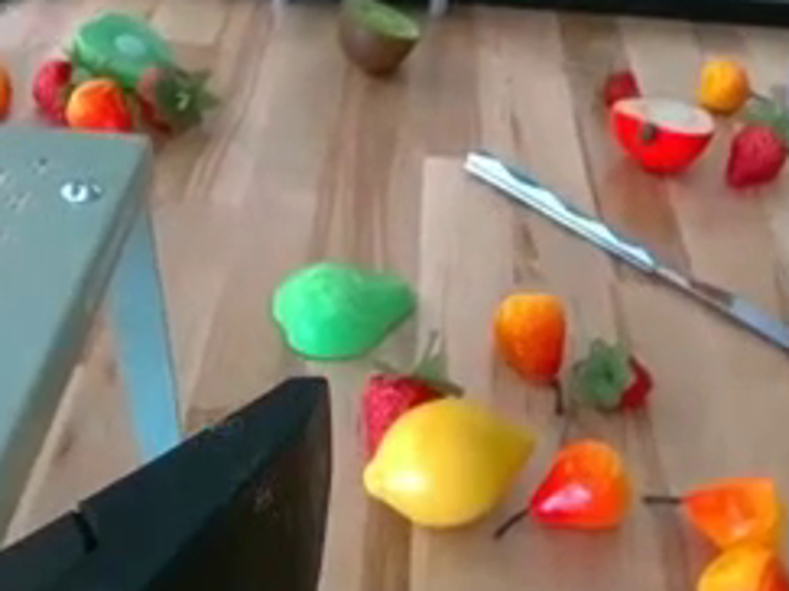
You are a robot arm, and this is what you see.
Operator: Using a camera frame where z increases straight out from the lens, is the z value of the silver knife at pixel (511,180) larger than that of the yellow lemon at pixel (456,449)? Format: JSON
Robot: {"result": "yes"}
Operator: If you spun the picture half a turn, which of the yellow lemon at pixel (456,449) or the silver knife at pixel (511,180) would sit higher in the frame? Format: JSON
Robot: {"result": "the yellow lemon"}
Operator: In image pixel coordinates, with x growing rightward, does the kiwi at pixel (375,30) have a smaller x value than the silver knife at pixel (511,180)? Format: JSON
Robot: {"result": "yes"}
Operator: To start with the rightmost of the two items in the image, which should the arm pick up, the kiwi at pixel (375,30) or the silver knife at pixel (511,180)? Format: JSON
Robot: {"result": "the silver knife"}
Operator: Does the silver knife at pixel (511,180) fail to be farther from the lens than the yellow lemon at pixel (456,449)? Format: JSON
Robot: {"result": "no"}
